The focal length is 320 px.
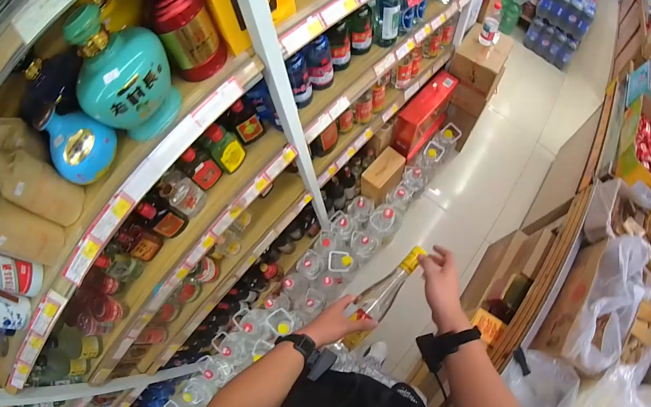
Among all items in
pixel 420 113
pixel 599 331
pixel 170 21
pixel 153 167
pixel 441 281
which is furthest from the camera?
pixel 420 113

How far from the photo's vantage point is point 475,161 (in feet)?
9.262

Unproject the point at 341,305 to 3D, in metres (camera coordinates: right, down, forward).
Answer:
(0.030, 0.204, 0.622)

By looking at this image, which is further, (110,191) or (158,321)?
(158,321)

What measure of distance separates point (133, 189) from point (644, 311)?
1.270m

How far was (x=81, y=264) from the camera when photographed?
0.400 metres

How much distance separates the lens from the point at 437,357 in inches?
18.73

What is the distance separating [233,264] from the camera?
95.0 centimetres

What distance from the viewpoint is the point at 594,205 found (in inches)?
28.73

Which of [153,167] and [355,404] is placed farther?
[153,167]

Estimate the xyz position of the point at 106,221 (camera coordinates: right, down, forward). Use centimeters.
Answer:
(-33.7, 2.7, 41.1)

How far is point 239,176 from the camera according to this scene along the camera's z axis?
73.2 cm

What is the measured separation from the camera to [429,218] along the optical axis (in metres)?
1.773

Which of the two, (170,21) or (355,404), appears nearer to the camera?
(170,21)

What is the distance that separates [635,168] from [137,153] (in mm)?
1192

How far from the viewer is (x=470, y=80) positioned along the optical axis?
1.210m

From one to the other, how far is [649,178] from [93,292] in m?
1.482

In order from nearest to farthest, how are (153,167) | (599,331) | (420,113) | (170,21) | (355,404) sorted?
(170,21) → (355,404) → (153,167) → (599,331) → (420,113)

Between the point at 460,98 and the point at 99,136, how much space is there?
1.437 metres

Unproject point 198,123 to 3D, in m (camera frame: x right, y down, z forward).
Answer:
(-0.198, -0.123, 0.464)

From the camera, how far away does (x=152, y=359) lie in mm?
864

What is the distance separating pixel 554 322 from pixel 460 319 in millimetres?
437

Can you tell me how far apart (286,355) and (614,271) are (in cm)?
83.4
